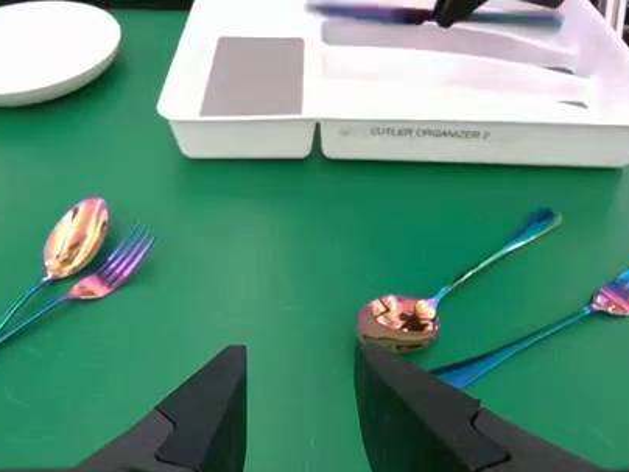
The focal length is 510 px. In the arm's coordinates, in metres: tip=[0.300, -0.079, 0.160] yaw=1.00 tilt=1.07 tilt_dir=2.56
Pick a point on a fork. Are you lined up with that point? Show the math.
Fork: pixel (628, 295)
Spot straight below the gripper: below the picture
Gap right in the picture ≈ 0.237 m
Gap up in the picture ≈ 0.160 m
Picture right, in the arm's axes = (cos(yaw), sin(yaw)) = (cos(1.00), sin(1.00)) = (0.540, 0.841)
Picture up, in the arm's axes = (-sin(yaw), cos(yaw)) = (-0.841, 0.540)
Move = gap right × picture right + gap up × picture up = 0.237 × (0.540, 0.841) + 0.160 × (-0.841, 0.540) = (-0.007, 0.286) m
Goal = tip + move = (0.300, -0.079) + (-0.007, 0.286) = (0.293, 0.207) m
Distance to move = √((-0.007)² + 0.286²) = 0.286 m
Lined up (within 0.02 m)? 0.286 ≥ 0.02, so no
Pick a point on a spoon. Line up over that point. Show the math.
Spoon: pixel (400, 320)
Spot straight below the gripper: below the picture
Gap right in the picture ≈ 0.075 m
Gap up in the picture ≈ 0.127 m
Picture right, in the arm's axes = (cos(yaw), sin(yaw)) = (cos(1.00), sin(1.00)) = (0.540, 0.841)
Picture up, in the arm's axes = (-sin(yaw), cos(yaw)) = (-0.841, 0.540)
Move = gap right × picture right + gap up × picture up = 0.075 × (0.540, 0.841) + 0.127 × (-0.841, 0.540) = (-0.066, 0.132) m
Goal = tip + move = (0.300, -0.079) + (-0.066, 0.132) = (0.234, 0.053) m
Distance to move = √((-0.066)² + 0.132²) = 0.148 m
Lined up already (within 0.02 m)? 0.148 ≥ 0.02, so no
